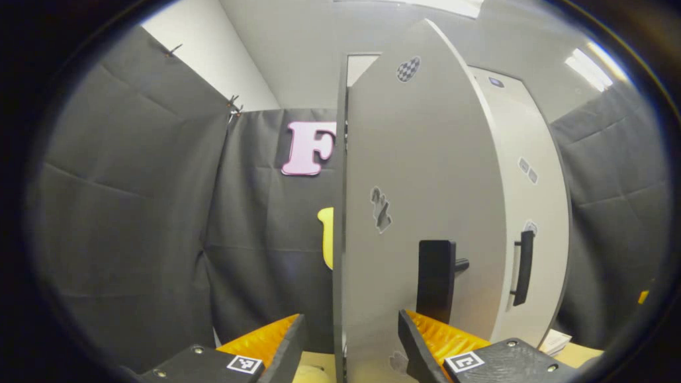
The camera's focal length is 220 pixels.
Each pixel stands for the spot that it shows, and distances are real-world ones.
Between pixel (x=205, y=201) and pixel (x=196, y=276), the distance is 15.1 inches.
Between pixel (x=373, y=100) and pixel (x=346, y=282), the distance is 13.3 inches.
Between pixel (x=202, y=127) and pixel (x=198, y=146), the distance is 4.9 inches.
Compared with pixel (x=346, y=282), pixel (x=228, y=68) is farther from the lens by 49.4 inches.
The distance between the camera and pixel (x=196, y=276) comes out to 26.1 inches.
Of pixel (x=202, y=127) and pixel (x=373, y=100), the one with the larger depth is pixel (x=202, y=127).
